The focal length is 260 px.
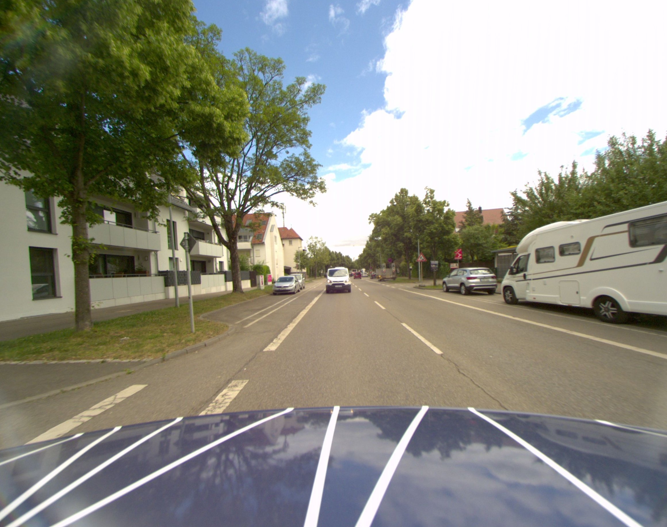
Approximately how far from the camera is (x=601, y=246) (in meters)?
6.71

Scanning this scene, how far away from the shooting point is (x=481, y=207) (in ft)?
163

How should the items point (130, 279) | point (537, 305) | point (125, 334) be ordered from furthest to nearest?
1. point (130, 279)
2. point (537, 305)
3. point (125, 334)

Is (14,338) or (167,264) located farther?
(167,264)

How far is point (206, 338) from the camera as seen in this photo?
6.70m

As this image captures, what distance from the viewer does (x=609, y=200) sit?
11878 millimetres

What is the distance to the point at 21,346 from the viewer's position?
20.5ft

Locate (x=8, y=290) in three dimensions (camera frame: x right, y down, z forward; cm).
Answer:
(-1225, 102, 1001)

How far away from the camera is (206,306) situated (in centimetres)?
1291

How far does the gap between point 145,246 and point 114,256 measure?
5.45 ft

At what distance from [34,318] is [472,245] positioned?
36378 millimetres

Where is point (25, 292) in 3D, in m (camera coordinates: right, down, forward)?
(-12.22, 1.19, 10.52)

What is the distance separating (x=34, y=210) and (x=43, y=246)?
154cm

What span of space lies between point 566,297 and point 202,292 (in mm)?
22653

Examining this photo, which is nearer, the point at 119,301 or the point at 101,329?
the point at 101,329

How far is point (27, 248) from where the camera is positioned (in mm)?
10751

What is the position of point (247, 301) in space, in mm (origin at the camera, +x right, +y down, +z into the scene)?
(-5180, 2304, 15791)

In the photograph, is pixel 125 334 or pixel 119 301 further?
pixel 119 301

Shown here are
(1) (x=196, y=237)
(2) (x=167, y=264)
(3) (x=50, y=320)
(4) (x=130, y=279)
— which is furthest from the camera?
(1) (x=196, y=237)

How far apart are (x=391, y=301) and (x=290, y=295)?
8.70 meters

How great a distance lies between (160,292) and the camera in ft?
56.5

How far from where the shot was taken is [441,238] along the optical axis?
20925mm

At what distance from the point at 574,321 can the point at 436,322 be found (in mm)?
3870
